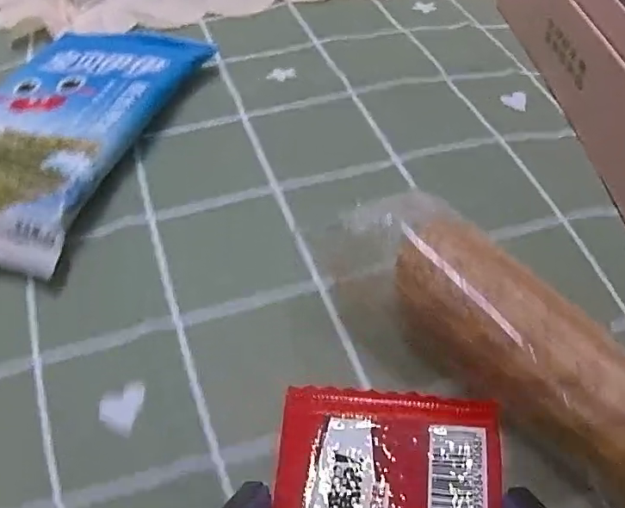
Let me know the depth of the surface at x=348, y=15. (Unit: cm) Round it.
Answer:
The camera is 34 cm from the surface at x=348, y=15.
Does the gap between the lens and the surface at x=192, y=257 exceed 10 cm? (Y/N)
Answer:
Y
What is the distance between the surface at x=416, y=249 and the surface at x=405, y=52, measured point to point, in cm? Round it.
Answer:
Approximately 16 cm.
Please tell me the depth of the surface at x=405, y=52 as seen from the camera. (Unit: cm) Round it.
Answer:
Roughly 31 cm from the viewpoint.
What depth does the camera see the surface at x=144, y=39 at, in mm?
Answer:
That's 294 mm.
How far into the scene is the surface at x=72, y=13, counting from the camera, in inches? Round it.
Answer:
The surface at x=72, y=13 sits about 13 in away.
